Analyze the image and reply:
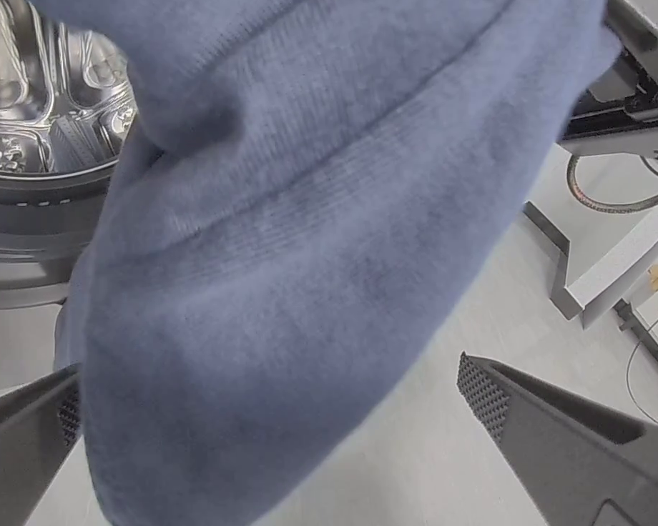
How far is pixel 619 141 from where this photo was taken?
4.70 inches

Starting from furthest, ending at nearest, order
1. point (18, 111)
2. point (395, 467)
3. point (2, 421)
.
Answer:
1. point (395, 467)
2. point (18, 111)
3. point (2, 421)

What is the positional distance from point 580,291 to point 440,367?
1.11 meters

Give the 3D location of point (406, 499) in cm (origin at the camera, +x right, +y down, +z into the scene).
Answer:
(15.1, 44.6, 66.1)

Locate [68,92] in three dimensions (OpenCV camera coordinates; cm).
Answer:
(-36.6, -22.6, 40.4)

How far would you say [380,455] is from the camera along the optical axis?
693 mm

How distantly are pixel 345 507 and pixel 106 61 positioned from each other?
0.79m

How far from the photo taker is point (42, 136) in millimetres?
419

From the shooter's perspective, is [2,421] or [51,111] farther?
[51,111]

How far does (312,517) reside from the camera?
54.9cm

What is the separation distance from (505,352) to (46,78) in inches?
53.64

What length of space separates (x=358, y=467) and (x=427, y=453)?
0.18m

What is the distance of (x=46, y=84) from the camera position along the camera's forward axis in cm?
37.1

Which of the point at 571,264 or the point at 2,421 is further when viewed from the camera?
the point at 571,264

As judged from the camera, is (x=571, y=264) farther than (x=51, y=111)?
Yes

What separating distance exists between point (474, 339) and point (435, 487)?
51.4cm

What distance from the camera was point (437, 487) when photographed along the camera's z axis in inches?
28.13

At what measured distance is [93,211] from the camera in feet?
0.95

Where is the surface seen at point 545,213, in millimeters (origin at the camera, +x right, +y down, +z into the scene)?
(1495, -282, 2401)

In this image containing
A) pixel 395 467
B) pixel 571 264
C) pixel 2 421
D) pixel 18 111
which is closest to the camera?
pixel 2 421

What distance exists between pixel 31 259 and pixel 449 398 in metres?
0.90

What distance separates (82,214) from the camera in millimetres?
283

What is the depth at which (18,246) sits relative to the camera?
230 mm
